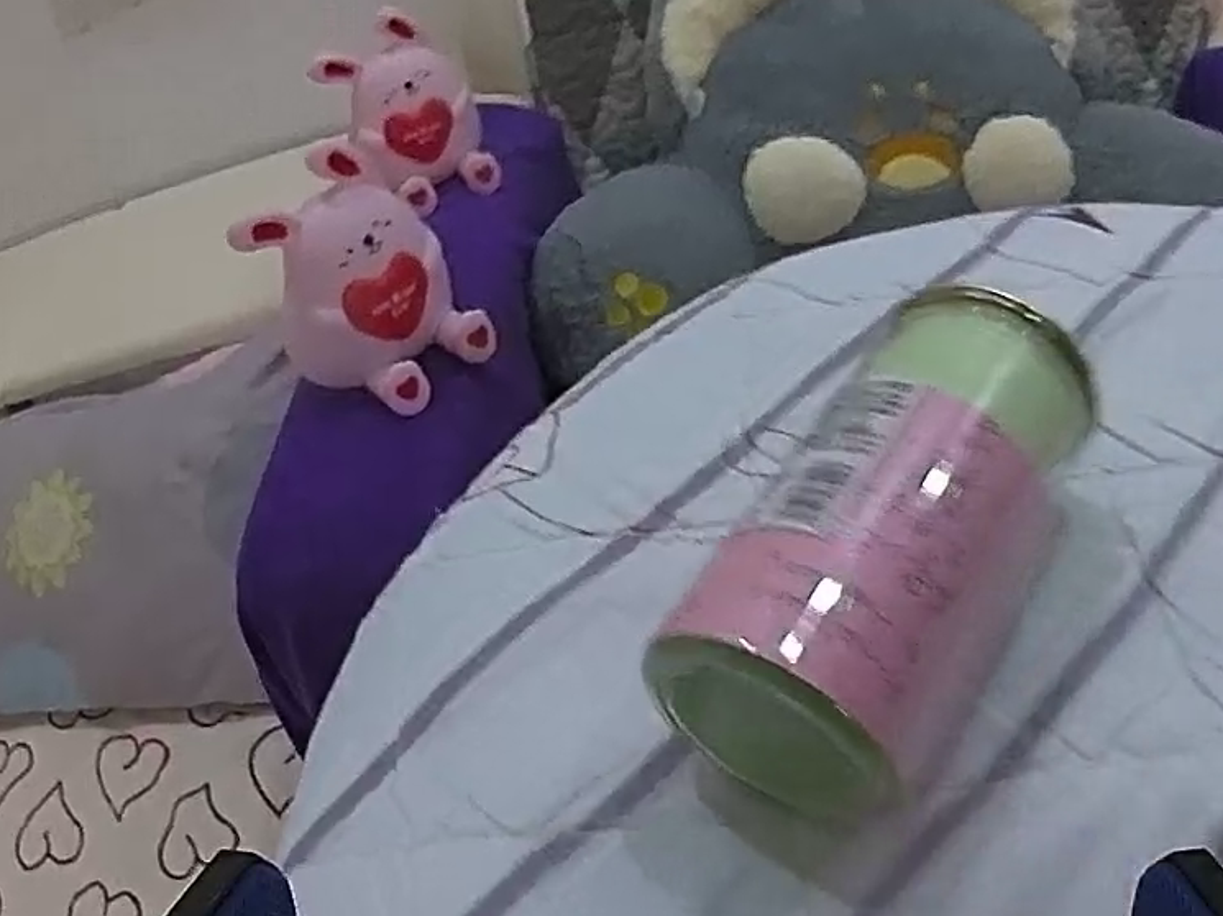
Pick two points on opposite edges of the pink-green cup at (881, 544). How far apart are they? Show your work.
Real span ≈ 6.3 cm
Edge pixels: (785, 474), (1005, 635)
Apparent span = √((1005 - 785)² + (635 - 474)²) = 273 px
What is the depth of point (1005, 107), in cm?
74.2
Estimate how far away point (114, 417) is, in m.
0.845
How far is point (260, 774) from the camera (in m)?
0.769
